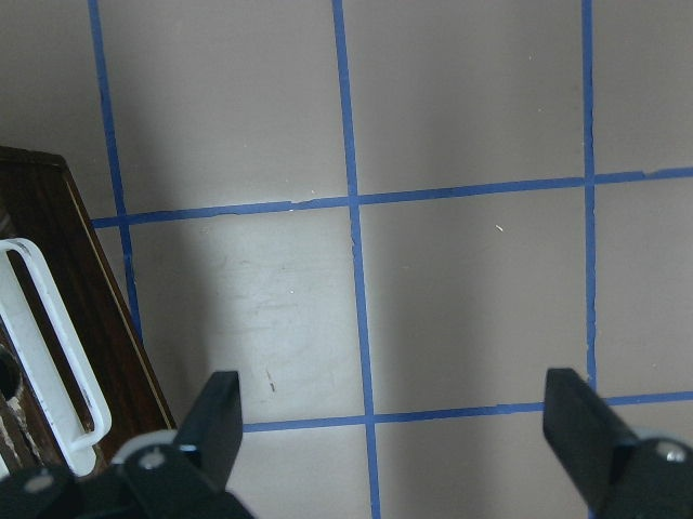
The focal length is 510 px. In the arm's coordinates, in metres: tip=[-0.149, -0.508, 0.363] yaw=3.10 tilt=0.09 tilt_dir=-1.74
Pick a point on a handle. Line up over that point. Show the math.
Handle: pixel (76, 442)
Where the gripper would land: (371, 251)
Gap right in the picture ≈ -0.221 m
Gap up in the picture ≈ -0.119 m
Picture right, in the arm's axes = (cos(yaw), sin(yaw)) = (cos(3.10), sin(3.10)) = (-0.999, 0.042)
Picture up, in the arm's axes = (-sin(yaw), cos(yaw)) = (-0.042, -0.999)
Move = gap right * picture right + gap up * picture up = -0.221 * (-0.999, 0.042) + (-0.119) * (-0.042, -0.999) = (0.226, 0.110) m
Target = tip + move = (-0.149, -0.508) + (0.226, 0.110) = (0.077, -0.398) m
Length of the move = sqrt(0.226^2 + 0.110^2) = 0.251 m
Lined up before the move (within 0.02 m)? 0.251 >= 0.02, so no
